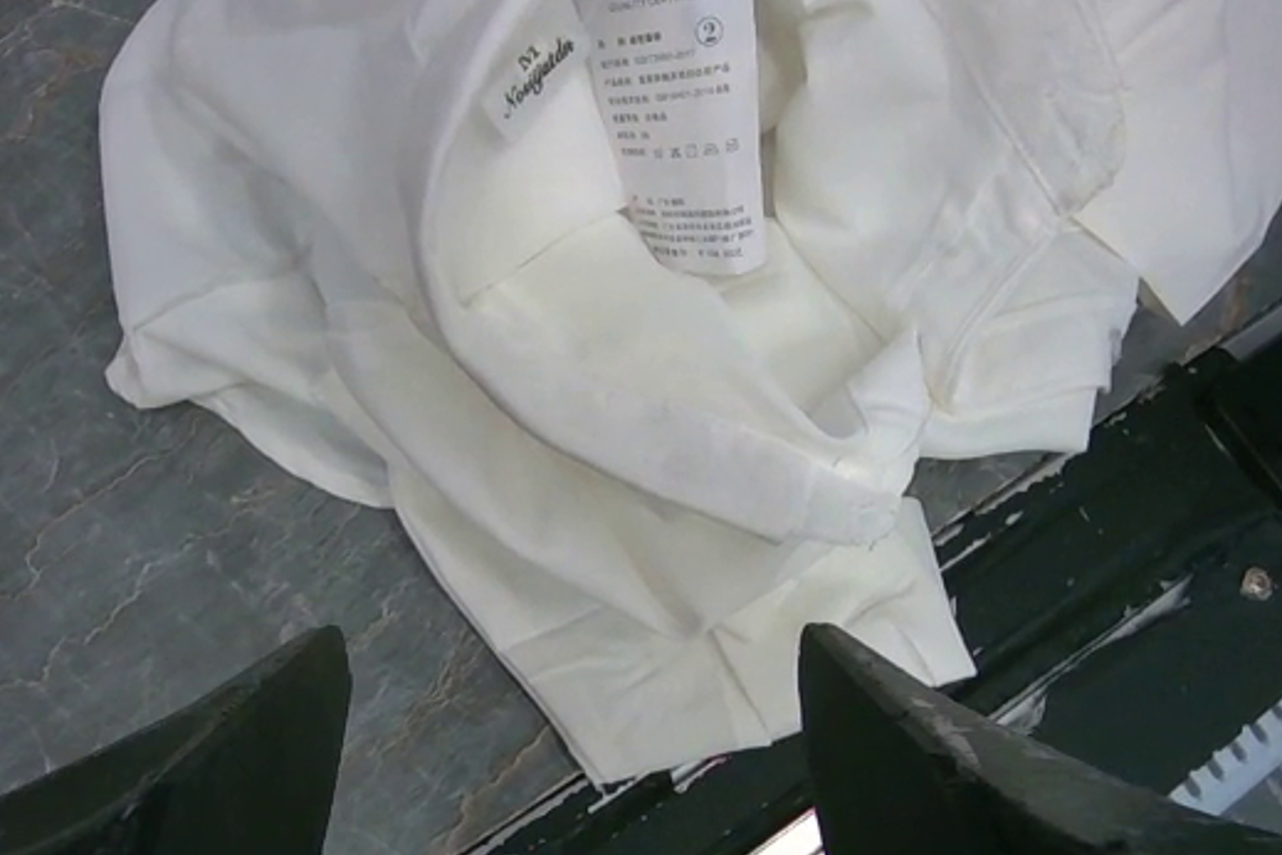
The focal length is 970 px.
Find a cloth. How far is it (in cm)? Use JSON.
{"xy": [648, 465], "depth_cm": 23.3}
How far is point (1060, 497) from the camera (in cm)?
34.2
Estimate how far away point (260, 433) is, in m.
0.31
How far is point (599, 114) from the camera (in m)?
0.27
